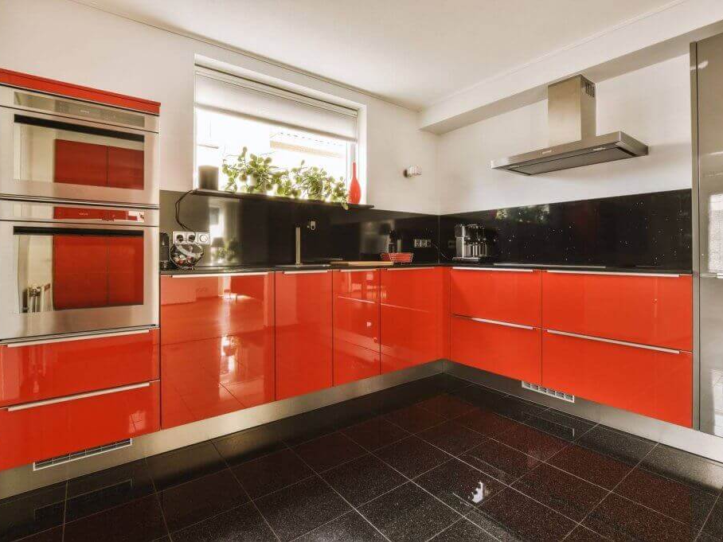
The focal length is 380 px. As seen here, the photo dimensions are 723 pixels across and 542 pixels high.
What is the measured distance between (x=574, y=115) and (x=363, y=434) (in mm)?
2691

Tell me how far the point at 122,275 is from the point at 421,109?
10.4ft

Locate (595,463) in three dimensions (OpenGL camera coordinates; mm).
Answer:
(1302, -1067, -2060)

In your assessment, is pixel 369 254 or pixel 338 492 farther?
pixel 369 254

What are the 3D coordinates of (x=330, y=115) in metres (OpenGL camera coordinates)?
(-0.27, 1.41, -3.43)

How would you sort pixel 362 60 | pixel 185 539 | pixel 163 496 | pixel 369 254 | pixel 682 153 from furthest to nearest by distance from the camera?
pixel 369 254
pixel 362 60
pixel 682 153
pixel 163 496
pixel 185 539

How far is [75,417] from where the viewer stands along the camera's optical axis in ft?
6.09

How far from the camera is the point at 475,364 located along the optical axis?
320cm

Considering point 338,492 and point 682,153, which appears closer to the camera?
point 338,492

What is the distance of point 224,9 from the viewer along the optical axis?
7.62 feet

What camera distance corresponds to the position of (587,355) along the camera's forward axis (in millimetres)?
2488

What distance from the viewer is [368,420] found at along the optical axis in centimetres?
265

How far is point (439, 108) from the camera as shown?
12.1ft

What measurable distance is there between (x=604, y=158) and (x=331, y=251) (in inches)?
87.7

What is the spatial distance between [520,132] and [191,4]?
2666 millimetres

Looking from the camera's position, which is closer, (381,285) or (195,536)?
(195,536)

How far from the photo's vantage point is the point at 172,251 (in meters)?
2.46

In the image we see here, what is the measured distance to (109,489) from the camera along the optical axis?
1.91 meters

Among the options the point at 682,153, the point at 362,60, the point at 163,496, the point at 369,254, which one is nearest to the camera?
the point at 163,496

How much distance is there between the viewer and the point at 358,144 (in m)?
3.62

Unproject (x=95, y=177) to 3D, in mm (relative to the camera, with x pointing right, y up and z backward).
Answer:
(-1332, 468, -1929)

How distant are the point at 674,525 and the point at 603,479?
1.16 feet

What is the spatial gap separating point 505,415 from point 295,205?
2.27m
